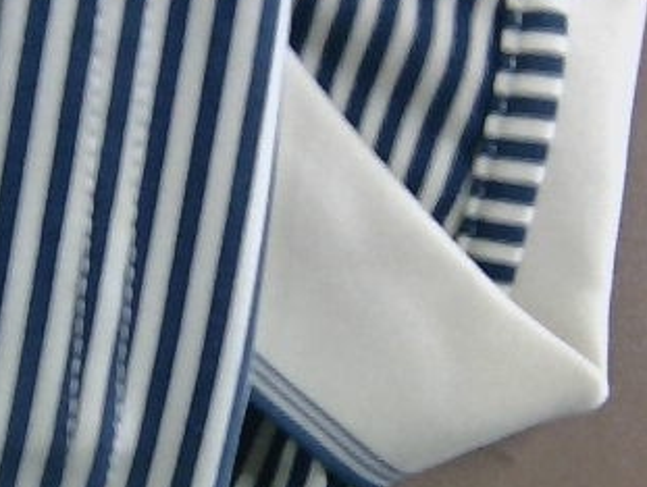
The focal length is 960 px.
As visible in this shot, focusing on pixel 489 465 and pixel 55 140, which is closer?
pixel 55 140

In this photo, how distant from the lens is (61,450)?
0.420 feet

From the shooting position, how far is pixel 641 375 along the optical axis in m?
0.183

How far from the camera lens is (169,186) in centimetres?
13.2

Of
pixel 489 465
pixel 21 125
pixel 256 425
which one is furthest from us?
pixel 489 465

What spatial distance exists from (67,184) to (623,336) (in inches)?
4.16

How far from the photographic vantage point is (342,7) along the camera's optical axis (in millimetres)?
153

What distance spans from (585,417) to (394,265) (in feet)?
0.175

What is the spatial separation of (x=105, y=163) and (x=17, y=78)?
0.052 feet

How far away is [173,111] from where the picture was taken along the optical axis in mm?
132

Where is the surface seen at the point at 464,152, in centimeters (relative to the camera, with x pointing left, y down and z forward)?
(-2.2, -1.4, 16.1)

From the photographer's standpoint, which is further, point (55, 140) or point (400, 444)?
point (400, 444)

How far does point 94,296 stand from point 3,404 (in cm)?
1.9

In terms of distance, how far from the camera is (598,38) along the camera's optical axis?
0.557ft

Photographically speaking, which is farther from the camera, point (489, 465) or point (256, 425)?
point (489, 465)

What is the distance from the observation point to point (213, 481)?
5.31 inches

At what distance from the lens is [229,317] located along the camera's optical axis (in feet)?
0.442

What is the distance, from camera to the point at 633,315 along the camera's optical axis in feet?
0.597

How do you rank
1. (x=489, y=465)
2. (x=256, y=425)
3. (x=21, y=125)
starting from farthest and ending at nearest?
1. (x=489, y=465)
2. (x=256, y=425)
3. (x=21, y=125)

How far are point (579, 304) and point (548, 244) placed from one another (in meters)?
0.012

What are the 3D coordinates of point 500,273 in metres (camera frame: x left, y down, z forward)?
(-0.029, 0.005, 0.164)

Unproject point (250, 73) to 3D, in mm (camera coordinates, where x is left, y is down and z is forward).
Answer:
(10, -23, 135)

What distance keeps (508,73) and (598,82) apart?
0.059 ft
